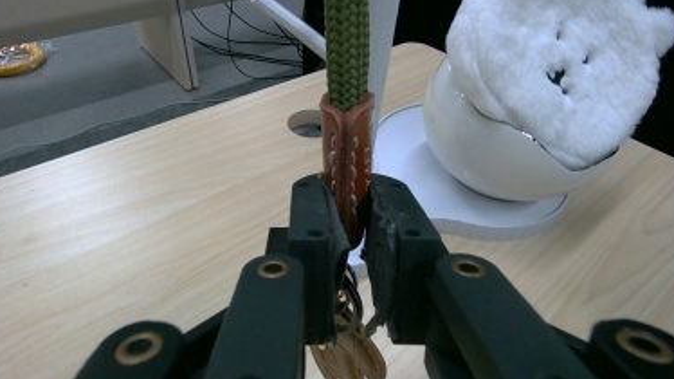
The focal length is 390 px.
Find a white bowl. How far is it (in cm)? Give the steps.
Position in the image: (496, 159)
Endpoints: (423, 104), (573, 188)
Span in pixels = √((573 − 423)² + (188 − 104)²) = 172 px
Real span ≈ 11.1 cm
Depth = focal length × real span ÷ span in pixels = 390 × 11.1 ÷ 172 = 25.2 cm
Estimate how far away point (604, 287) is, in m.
0.26
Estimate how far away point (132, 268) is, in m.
0.25
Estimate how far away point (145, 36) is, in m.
1.75
